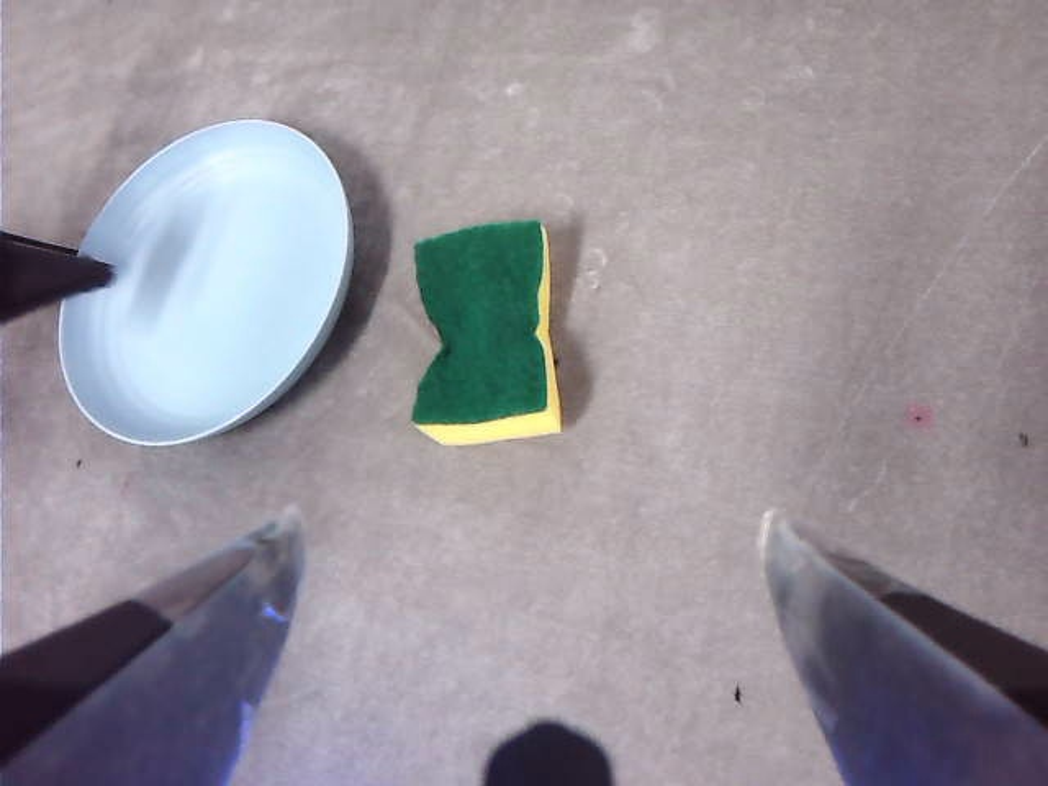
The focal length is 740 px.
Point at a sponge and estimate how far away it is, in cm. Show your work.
Position in the image: (488, 383)
Opposite edges: (473, 228), (488, 442)
Size in the image = √((488 − 473)² + (442 − 228)²) = 215 px
Physical size ≈ 10.4 cm
Distance = focal length × physical size / size in the image = 740 × 10.4 / 215 = 35.8 cm
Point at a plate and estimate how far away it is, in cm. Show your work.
Position in the image: (226, 233)
Opposite edges: (81, 410), (329, 162)
Size in the image = √((329 − 81)² + (410 − 162)²) = 351 px
Physical size ≈ 19.9 cm
Distance = focal length × physical size / size in the image = 740 × 19.9 / 351 = 42.0 cm
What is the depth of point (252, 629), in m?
0.092
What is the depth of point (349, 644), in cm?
35.6
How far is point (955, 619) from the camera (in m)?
0.076
